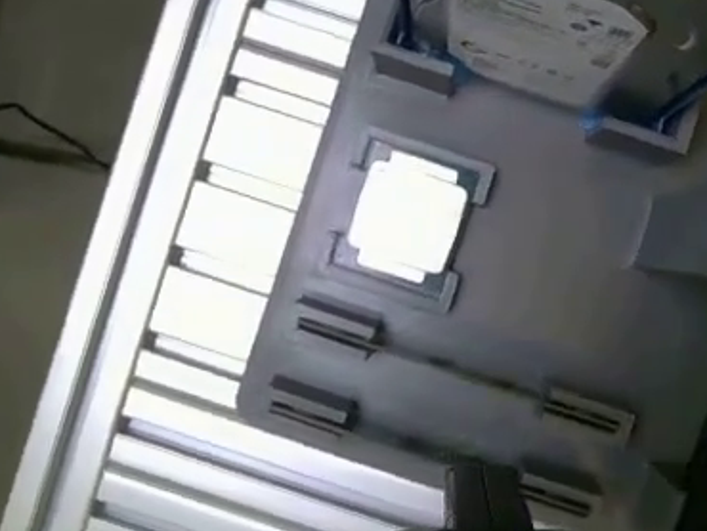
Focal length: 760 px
The silver hard drive @ (x=579, y=8) has a depth from the camera of 20.7 cm.
Comparing the grey holder @ (x=579, y=270) with the point at (x=585, y=52), the nearer to the camera is the point at (x=585, y=52).
The segment joining the CPU @ (x=409, y=216) and the ram @ (x=455, y=373) has a length of 7.0 cm.
Looking at the point at (x=514, y=176) and the point at (x=644, y=50), what sits nearer the lens is the point at (x=644, y=50).
The camera sees the CPU @ (x=409, y=216) at a depth of 30.9 cm.
Measured from the camera, the ram @ (x=455, y=373) is 32.1 cm away.
